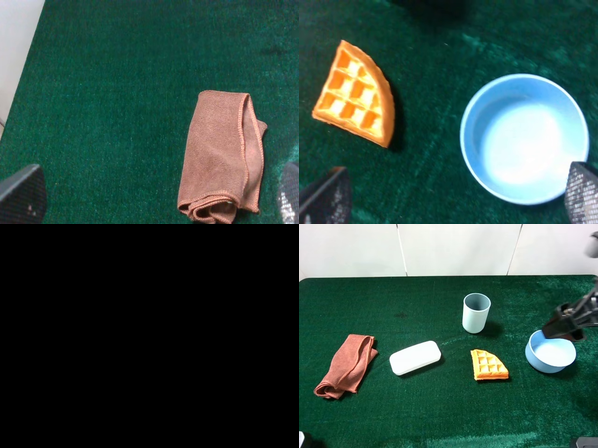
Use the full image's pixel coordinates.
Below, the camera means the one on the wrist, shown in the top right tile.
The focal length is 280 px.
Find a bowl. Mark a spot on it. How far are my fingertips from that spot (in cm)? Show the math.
Where the fingertips would meet: at (458, 186), depth ≈ 12.0 cm
Bowl: at (464, 135), depth ≈ 26.2 cm
Forward = object depth - fingertip depth = 26.2 - 12.0 = 14.2 cm
Right of the fingertips ≈ 1.1 cm
Down from the fingertips ≈ -1.0 cm
Total distance = √(forward² + right² + down²) = √(14.2² + 1.1² + (-1.0)²) = 14.3 cm
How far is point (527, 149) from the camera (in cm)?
30.7
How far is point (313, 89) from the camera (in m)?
0.314
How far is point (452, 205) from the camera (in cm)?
30.8
